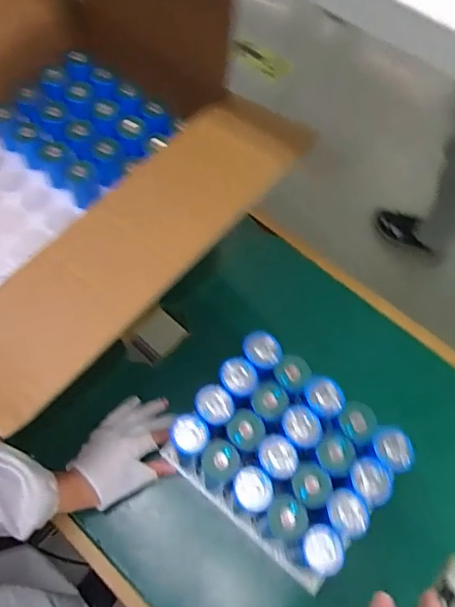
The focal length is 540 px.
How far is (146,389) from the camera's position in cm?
75.0

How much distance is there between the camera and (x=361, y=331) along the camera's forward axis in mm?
804

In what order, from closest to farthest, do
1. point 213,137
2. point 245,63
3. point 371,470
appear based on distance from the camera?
point 371,470 → point 213,137 → point 245,63

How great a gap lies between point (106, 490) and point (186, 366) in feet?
0.69

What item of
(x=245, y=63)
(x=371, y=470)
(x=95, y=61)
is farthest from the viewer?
(x=245, y=63)

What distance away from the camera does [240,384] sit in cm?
59.6

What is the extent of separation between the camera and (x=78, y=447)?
0.69 m

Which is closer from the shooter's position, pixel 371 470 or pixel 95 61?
pixel 371 470

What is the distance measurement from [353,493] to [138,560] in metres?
0.30

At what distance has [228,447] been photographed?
56.5 centimetres

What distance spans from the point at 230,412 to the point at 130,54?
1.764 ft

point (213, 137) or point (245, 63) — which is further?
point (245, 63)

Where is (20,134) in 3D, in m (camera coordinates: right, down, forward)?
(-0.284, -0.231, 0.717)

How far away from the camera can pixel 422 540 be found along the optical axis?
0.73 metres

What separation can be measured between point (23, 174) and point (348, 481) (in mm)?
585

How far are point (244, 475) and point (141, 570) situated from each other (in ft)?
0.81

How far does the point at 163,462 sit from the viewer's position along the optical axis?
67.4 cm

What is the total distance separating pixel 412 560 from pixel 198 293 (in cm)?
46.5

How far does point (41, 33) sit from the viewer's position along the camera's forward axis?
28.97 inches

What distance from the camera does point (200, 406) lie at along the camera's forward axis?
58.5 cm

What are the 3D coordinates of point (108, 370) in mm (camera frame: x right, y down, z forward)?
(-169, 95, 753)

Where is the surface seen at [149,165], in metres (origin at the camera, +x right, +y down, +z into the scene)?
(-0.094, -0.166, 0.640)

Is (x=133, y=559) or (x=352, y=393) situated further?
(x=352, y=393)
